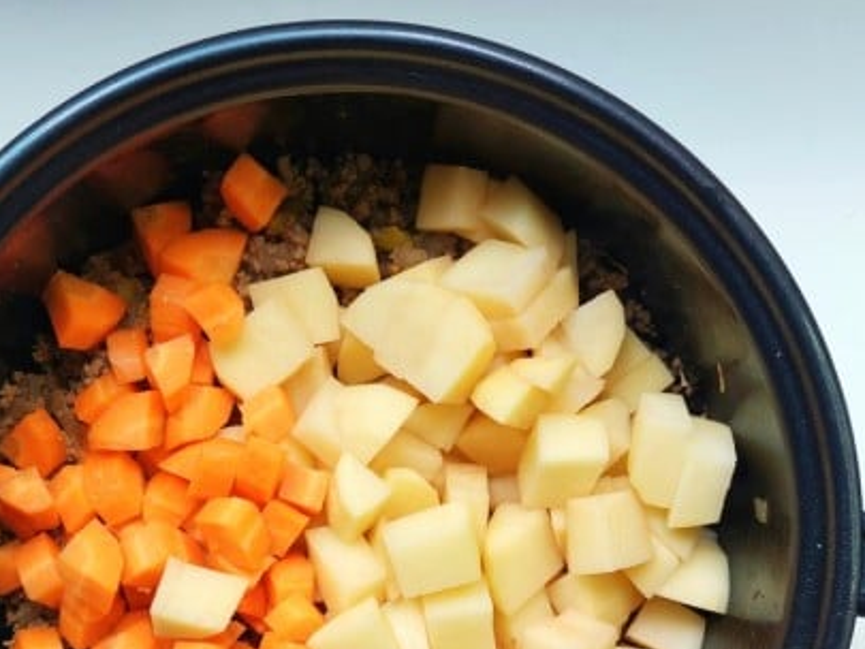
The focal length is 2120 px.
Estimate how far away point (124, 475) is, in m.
0.596
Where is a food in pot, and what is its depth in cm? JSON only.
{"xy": [351, 494], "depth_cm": 58.0}
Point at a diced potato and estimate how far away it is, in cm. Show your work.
Position in the image: (658, 447)
Edges: (652, 504), (663, 393)
Size in pixels = sqrt((663 - 652)^2 + (504 - 393)^2) = 112 px
Actual size ≈ 3.1 cm
Depth = focal length * actual size / size in pixels = 2120 * 3.1 / 112 = 58.7 cm
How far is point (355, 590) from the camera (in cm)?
58.8
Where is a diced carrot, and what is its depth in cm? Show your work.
Position in the image: (90, 571)
Edges: (86, 618), (97, 519)
Size in pixels = sqrt((97 - 86)^2 + (618 - 519)^2) = 100 px
Actual size ≈ 2.7 cm
Depth = focal length * actual size / size in pixels = 2120 * 2.7 / 100 = 57.2 cm
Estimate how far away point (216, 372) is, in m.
0.596
